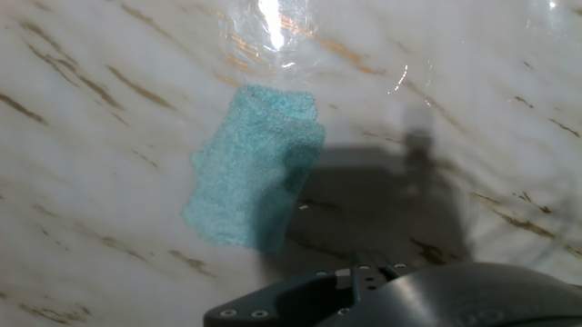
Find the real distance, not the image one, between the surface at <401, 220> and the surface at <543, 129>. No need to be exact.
approx 0.17 meters

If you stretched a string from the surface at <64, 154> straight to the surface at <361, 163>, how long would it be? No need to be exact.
Approximately 0.30 meters.

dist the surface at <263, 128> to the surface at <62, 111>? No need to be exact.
roughly 0.21 meters

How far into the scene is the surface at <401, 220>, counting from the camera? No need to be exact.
Approximately 0.44 meters.

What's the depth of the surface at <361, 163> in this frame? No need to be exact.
About 0.42 meters.

